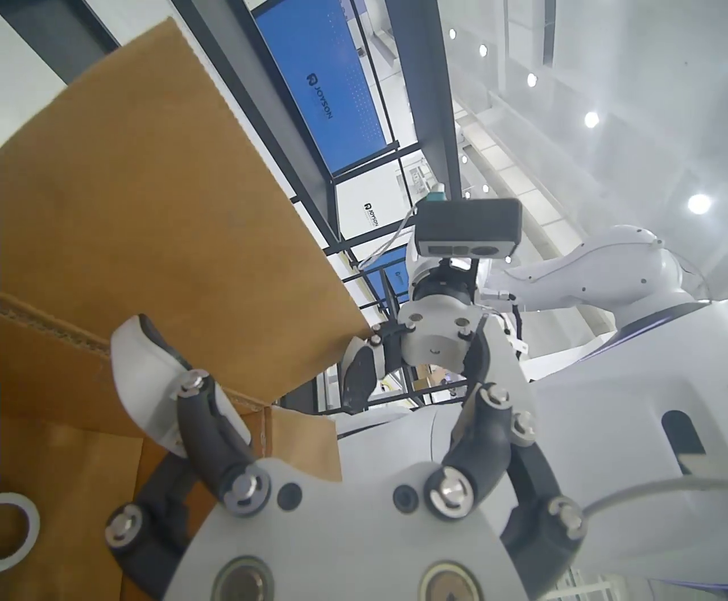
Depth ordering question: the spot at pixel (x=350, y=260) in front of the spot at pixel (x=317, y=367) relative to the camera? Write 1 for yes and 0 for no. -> 0
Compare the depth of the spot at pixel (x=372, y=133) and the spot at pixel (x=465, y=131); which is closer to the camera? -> The spot at pixel (x=372, y=133)
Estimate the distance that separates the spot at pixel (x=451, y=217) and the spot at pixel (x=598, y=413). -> 28.7 centimetres
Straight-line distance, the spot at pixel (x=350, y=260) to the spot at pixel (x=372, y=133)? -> 158.6 centimetres
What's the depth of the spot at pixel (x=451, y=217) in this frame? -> 18.0 centimetres
